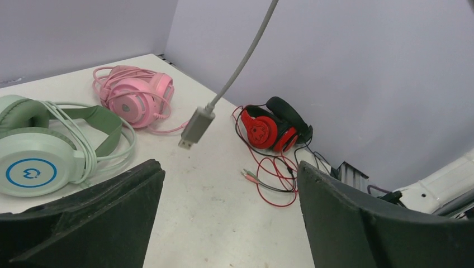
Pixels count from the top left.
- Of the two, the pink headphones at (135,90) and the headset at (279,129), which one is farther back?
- The headset.
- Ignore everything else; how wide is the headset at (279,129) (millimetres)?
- About 152 mm.
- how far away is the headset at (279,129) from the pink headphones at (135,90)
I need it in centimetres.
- About 35.9 cm.
